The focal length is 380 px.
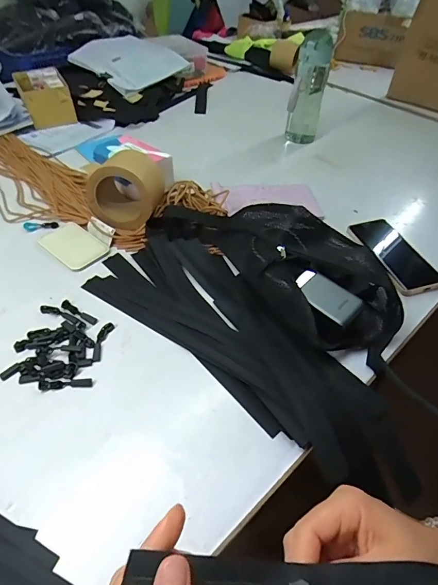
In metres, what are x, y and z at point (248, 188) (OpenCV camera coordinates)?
(0.055, -0.195, 0.712)

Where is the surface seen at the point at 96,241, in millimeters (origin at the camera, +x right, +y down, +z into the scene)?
(-192, -80, 597)

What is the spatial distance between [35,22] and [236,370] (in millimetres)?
2076

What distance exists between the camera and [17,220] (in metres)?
0.635

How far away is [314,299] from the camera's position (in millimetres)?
477

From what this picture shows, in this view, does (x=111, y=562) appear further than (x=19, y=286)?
No

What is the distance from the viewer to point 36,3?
173.3 centimetres

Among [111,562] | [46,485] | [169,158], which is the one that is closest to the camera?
[111,562]

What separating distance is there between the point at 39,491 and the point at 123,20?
220.9 cm

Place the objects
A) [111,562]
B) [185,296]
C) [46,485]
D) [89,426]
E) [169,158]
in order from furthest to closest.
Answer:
[169,158] > [185,296] > [89,426] > [46,485] > [111,562]

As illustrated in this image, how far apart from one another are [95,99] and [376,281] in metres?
0.796

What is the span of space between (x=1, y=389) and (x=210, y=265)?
31.3 cm

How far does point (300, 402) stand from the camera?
1.390ft

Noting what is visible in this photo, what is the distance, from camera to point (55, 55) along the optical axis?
1.726 meters

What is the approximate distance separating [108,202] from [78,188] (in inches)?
3.63

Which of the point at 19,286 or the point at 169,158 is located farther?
the point at 169,158

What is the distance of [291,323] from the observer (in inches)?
19.11

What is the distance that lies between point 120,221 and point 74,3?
1.755 metres

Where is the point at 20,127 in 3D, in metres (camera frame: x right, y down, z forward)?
(-0.427, -0.356, 0.820)

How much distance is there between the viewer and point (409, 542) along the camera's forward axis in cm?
26.0

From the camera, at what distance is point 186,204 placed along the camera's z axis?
65.0 cm

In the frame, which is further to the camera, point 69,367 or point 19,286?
point 19,286

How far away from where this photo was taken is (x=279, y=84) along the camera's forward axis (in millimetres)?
1164
